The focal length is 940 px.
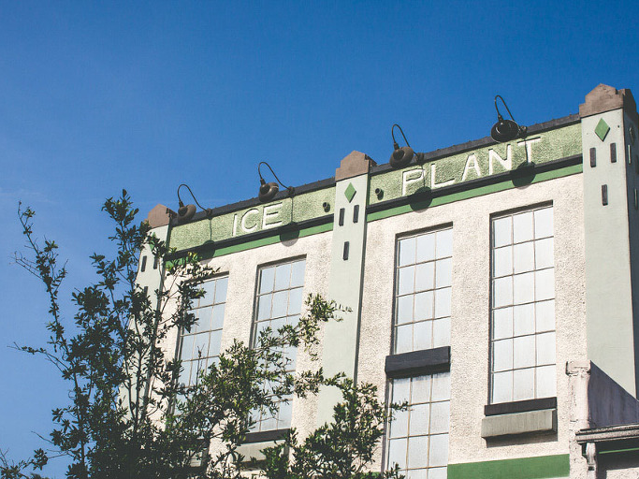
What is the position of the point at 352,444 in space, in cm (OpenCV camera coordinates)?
(45, 282, 1296)

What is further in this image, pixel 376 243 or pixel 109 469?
pixel 376 243

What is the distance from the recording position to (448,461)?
16544 millimetres

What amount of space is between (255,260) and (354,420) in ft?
28.2

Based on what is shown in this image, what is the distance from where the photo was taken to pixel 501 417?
16.2m

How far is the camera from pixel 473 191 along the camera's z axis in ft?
61.9

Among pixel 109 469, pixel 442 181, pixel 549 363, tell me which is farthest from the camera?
pixel 442 181

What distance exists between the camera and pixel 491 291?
58.2ft

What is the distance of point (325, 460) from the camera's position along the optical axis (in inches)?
507

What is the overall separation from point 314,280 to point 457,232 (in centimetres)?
339

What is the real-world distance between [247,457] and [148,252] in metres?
6.64

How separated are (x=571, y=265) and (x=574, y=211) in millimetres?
1071

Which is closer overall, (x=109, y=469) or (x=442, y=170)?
(x=109, y=469)

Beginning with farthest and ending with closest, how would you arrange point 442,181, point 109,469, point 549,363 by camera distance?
1. point 442,181
2. point 549,363
3. point 109,469

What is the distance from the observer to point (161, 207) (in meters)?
23.7

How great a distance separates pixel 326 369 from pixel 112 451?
21.4 ft

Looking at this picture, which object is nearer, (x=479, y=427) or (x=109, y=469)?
(x=109, y=469)

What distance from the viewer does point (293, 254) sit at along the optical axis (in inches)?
820

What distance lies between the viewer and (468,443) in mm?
16449

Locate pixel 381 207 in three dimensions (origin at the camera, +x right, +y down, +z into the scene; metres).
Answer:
(1.31, -0.68, 20.00)

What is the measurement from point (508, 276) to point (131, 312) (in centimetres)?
742

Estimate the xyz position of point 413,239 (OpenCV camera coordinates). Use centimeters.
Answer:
(192, -1, 1937)

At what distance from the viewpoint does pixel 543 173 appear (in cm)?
1815
